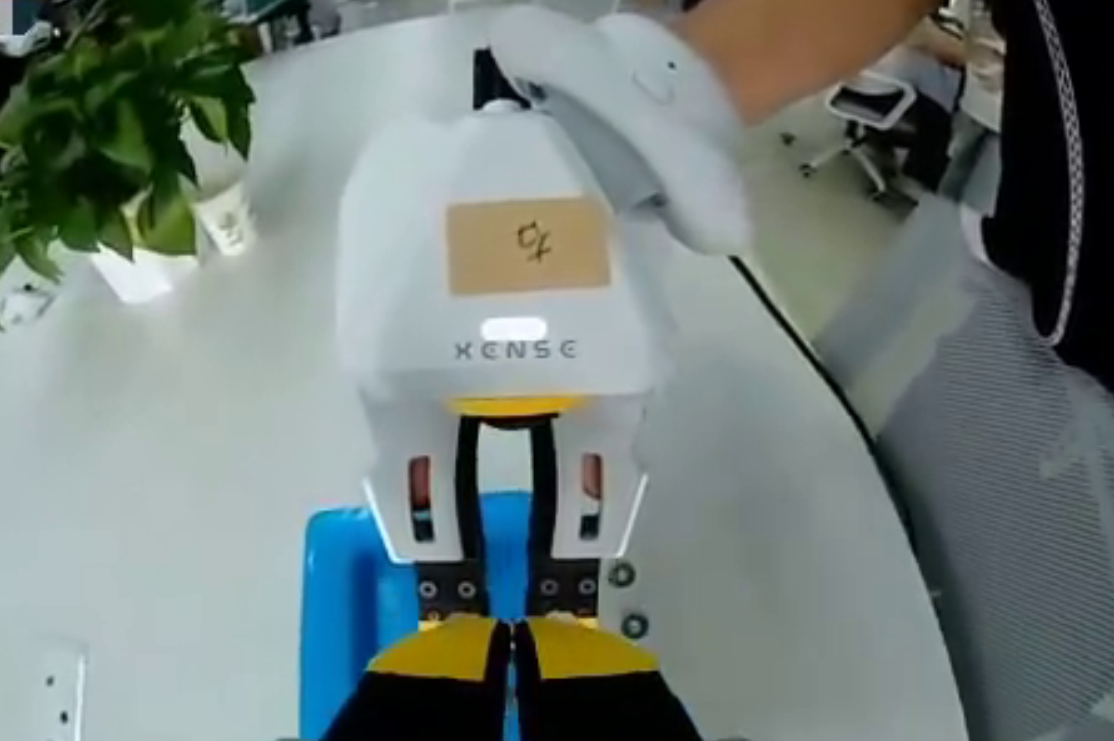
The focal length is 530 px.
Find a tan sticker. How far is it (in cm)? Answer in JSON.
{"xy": [516, 246], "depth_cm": 7.9}
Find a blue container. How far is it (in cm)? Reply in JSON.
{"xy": [361, 604], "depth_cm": 27.6}
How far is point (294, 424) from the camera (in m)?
0.369
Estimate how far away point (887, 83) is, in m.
1.403
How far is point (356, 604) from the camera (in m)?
0.274
